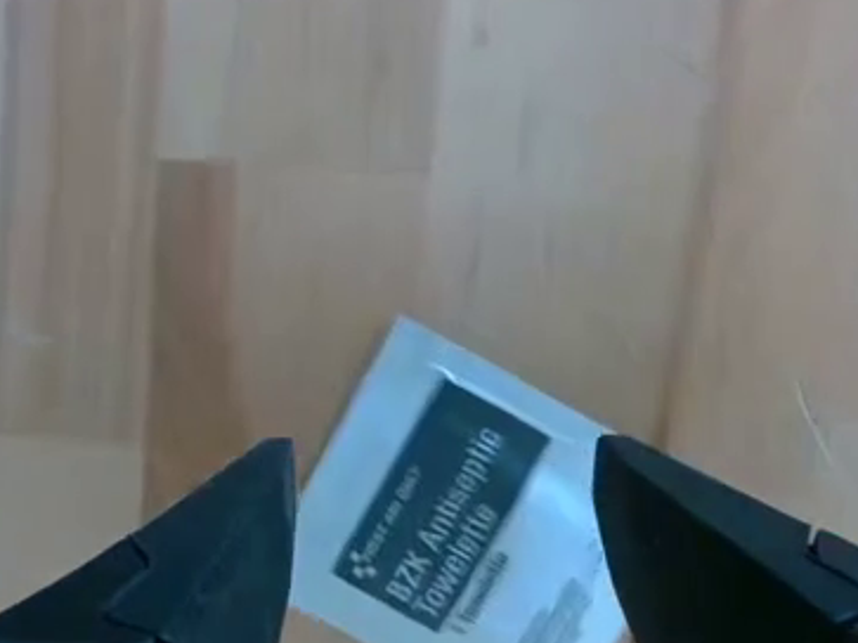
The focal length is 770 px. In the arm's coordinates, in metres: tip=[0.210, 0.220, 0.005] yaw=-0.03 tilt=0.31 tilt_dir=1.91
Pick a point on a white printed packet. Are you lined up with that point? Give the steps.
White printed packet: at (450, 556)
Going straight down, the gripper lands at: (466, 458)
Gap right in the image ≈ -0.003 m
Gap up in the image ≈ -0.016 m
Image right, in the arm's axes = (cos(yaw), sin(yaw)) = (cos(-0.03), sin(-0.03)) = (1.000, -0.030)
Image up, in the arm's axes = (-sin(yaw), cos(yaw)) = (0.030, 1.000)
Move = gap right × image right + gap up × image up = -0.003 × (1.000, -0.030) + (-0.016) × (0.030, 1.000) = (-0.003, -0.016) m
New position = tip + move = (0.210, 0.220) + (-0.003, -0.016) = (0.207, 0.204) m
Length of the move = √((-0.003)² + (-0.016)²) = 0.016 m
Lined up (within 0.02 m)? 0.016 < 0.02, so yes
